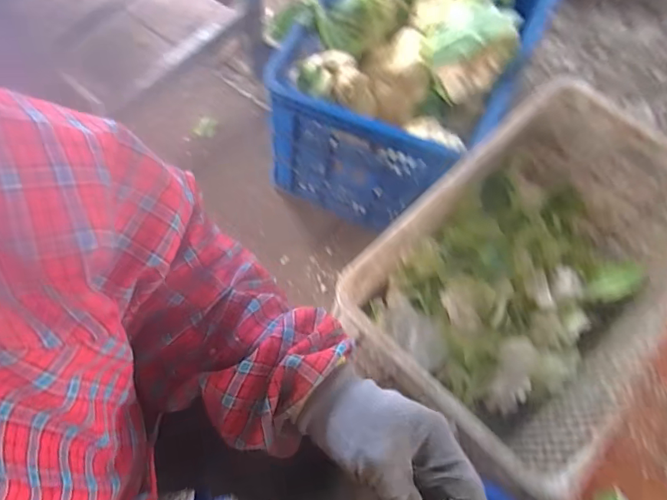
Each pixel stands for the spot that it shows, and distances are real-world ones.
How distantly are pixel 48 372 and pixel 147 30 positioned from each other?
1.200 metres

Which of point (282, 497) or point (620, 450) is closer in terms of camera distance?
point (282, 497)

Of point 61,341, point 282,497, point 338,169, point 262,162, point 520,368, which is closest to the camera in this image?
point 61,341

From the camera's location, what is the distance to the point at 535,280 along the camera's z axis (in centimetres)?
82.2

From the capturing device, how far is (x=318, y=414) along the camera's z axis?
29.9 cm

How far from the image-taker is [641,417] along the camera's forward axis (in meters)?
0.508

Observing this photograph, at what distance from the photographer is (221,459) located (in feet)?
1.442

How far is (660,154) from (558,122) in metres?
0.153

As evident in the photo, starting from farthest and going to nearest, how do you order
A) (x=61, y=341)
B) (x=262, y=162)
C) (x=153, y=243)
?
(x=262, y=162) → (x=153, y=243) → (x=61, y=341)

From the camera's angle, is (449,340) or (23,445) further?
(449,340)

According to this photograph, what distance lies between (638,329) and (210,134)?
865 millimetres

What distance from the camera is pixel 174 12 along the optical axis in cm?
117.4

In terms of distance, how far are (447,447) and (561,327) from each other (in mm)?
586

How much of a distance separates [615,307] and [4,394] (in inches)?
37.38

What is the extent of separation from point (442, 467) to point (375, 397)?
0.185 ft

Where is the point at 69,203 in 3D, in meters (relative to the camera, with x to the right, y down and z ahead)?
(-0.109, -0.019, 0.175)

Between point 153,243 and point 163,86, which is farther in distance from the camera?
point 163,86

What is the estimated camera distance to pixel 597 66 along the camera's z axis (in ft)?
4.102

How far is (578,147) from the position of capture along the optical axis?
0.872 metres

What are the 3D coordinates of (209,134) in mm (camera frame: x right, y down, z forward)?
(-290, -261, 1037)

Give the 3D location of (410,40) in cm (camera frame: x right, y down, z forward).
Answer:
(11.9, -35.2, 84.4)

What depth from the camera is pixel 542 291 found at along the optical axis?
2.677 feet

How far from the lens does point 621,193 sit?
0.855 metres
